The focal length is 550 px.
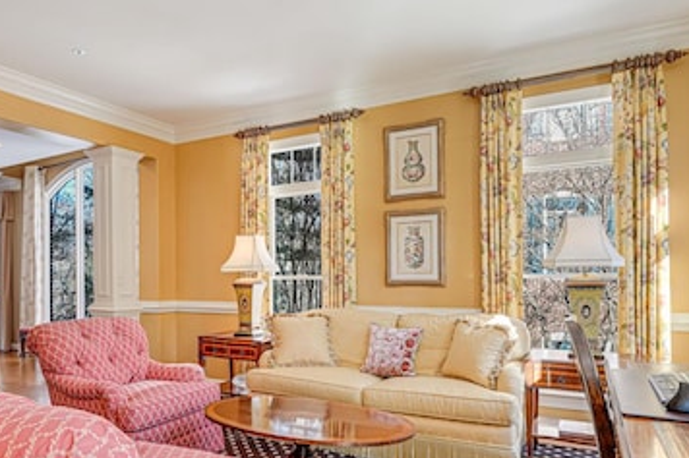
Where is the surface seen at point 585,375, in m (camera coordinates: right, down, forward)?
(0.74, 0.47, 1.79)

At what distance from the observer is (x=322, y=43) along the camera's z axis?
13.9ft

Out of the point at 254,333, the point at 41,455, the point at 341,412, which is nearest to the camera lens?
the point at 41,455

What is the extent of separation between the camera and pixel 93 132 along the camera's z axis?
5.31 meters

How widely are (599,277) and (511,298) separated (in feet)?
2.50

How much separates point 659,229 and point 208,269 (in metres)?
4.13

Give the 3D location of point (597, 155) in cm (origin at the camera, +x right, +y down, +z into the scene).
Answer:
(186, -52, 450)

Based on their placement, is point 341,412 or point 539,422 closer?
point 341,412

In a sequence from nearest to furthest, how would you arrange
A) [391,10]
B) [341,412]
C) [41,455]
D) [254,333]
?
1. [41,455]
2. [341,412]
3. [391,10]
4. [254,333]

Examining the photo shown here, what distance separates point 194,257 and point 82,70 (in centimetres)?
230

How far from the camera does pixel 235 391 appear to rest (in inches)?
203

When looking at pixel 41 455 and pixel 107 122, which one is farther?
pixel 107 122

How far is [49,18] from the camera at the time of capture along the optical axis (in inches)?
142

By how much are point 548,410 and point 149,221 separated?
14.2 feet

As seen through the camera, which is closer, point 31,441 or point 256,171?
point 31,441

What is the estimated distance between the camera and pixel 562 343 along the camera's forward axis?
448cm

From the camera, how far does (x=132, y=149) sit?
5753 millimetres

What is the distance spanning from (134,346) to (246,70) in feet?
7.97

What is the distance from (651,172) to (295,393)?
287 centimetres

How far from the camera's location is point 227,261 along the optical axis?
5.41m

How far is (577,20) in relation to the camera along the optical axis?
13.3 ft

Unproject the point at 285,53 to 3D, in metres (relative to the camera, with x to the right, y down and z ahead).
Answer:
(-0.48, -1.33, 4.38)

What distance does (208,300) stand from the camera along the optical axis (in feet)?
19.4
